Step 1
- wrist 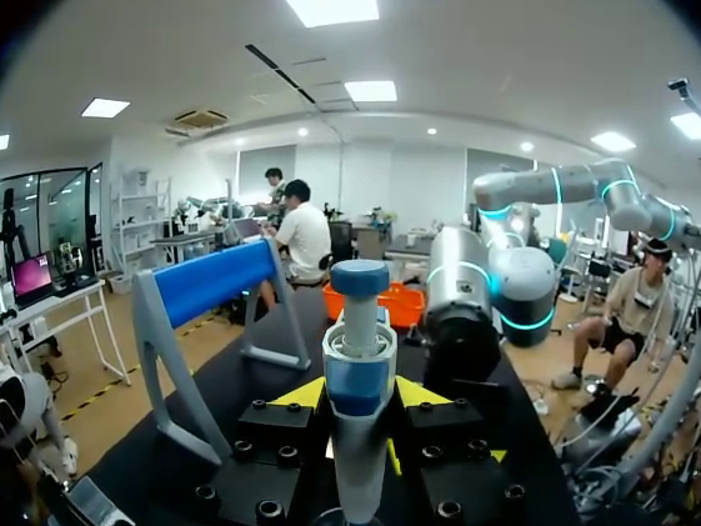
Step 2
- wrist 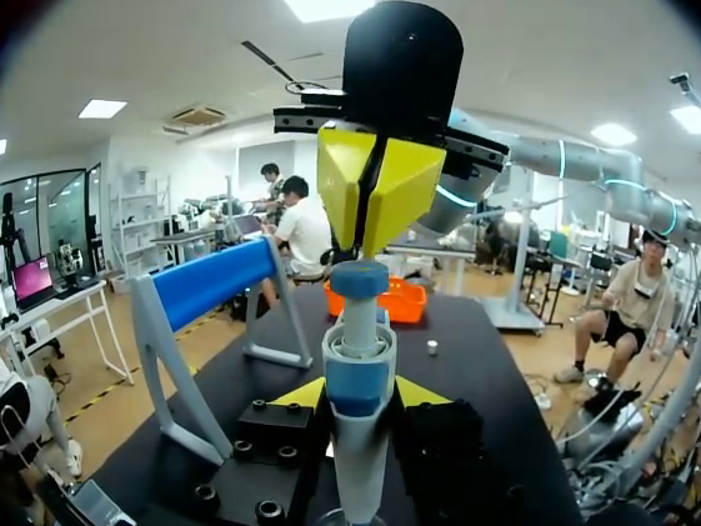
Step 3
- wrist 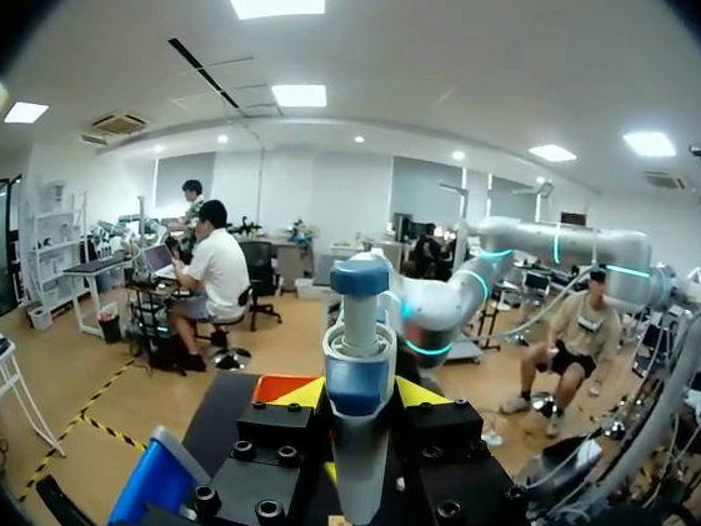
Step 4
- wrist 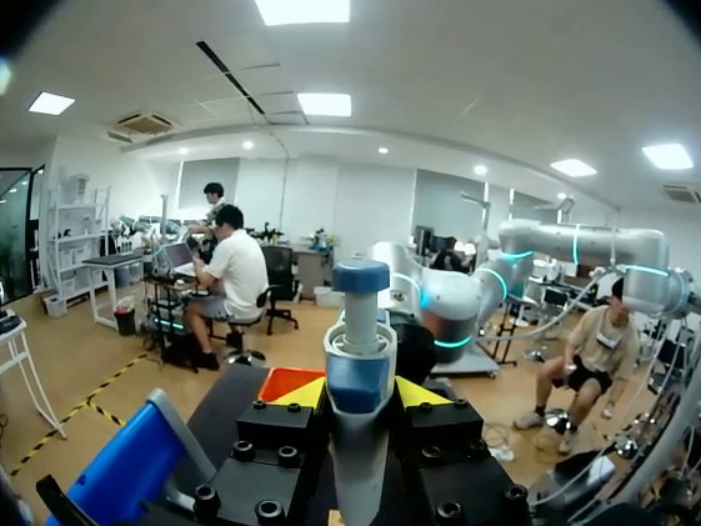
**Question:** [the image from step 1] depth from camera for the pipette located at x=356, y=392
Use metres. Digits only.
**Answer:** 0.09

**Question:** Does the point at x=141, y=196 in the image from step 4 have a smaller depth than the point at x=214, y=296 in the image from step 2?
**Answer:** no

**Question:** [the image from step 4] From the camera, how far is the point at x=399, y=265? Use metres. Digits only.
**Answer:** 0.43

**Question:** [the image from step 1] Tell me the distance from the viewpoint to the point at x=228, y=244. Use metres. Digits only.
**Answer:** 2.18

